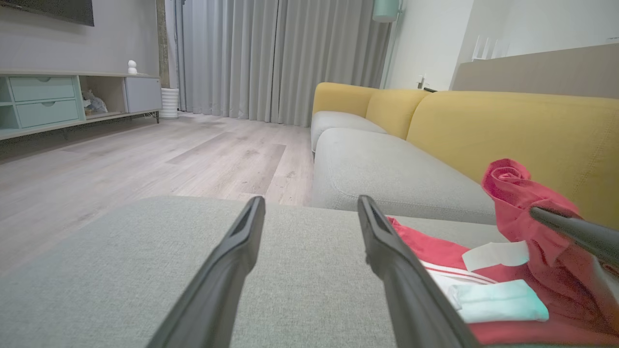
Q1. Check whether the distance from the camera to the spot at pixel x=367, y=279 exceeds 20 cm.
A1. Yes.

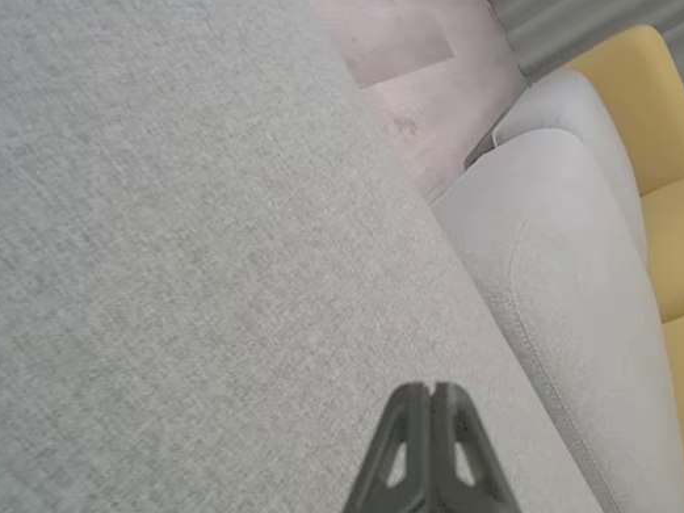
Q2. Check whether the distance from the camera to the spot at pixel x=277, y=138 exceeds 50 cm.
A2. No.

